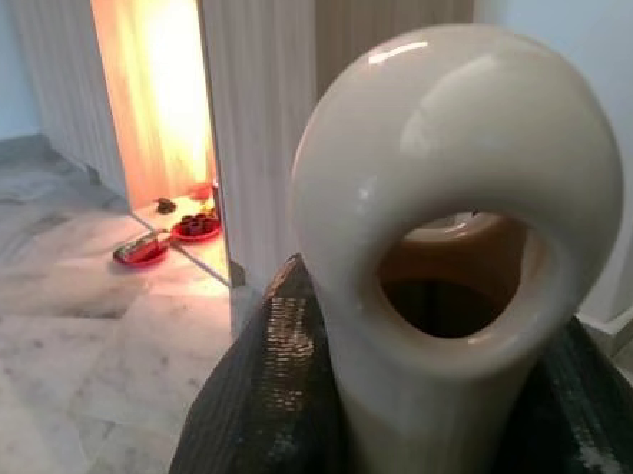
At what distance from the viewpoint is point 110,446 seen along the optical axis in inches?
43.34

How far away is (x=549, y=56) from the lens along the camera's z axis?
0.198ft

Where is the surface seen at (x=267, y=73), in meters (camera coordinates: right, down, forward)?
(-0.092, -0.313, 1.134)

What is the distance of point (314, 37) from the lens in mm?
991

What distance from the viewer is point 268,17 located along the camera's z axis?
1073mm

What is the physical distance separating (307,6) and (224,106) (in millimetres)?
384

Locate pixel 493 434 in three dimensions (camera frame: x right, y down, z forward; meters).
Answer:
(0.020, 0.022, 0.064)

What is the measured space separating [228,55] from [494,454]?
123.2 centimetres

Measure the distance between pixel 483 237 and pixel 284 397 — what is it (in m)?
0.027

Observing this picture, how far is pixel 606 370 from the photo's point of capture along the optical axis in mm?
68

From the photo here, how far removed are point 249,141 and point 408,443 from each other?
48.35 inches

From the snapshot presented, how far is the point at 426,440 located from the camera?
0.202 ft

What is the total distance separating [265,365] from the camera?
2.56 inches

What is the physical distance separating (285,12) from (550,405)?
3.455 ft

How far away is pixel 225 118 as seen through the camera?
4.297ft

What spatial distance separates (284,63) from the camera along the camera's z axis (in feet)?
3.539

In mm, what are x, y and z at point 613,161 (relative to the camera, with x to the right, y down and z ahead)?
(32, -8, 60)
